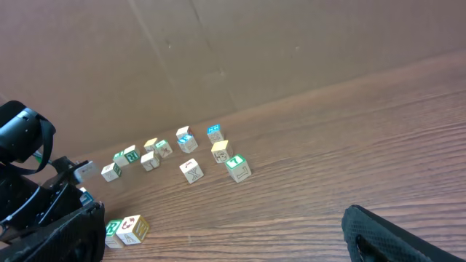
Operator: Approach-axis distance from fingertips to the pale football-picture cube at (x=190, y=167), please. Round it.
Robot: 0.29 m.
Operator: Say whether the pale football-picture cube at (x=190, y=167) is left of the gripper. Answer yes or no.
Robot: Yes.
